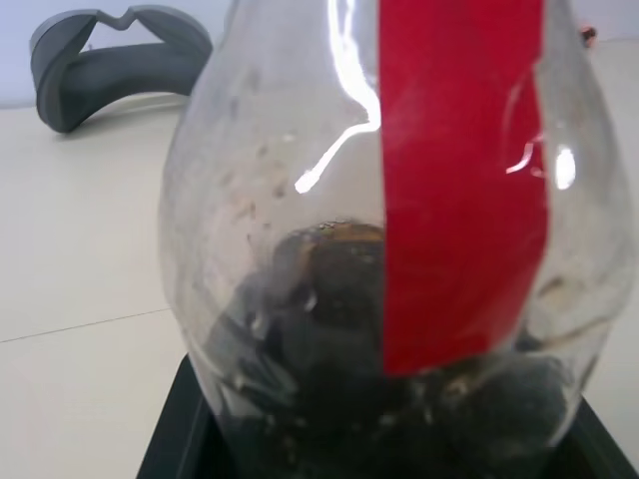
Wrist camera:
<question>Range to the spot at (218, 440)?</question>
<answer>6.4 cm.</answer>
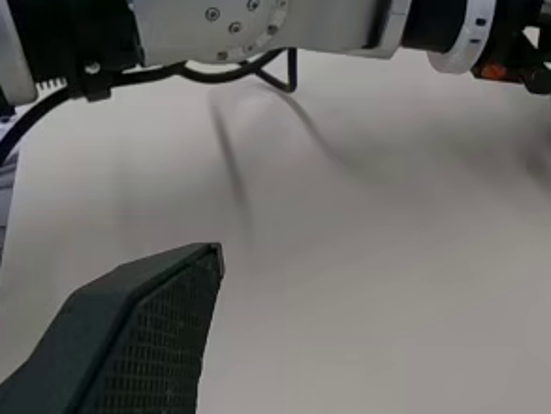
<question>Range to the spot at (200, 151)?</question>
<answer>40.3 cm.</answer>
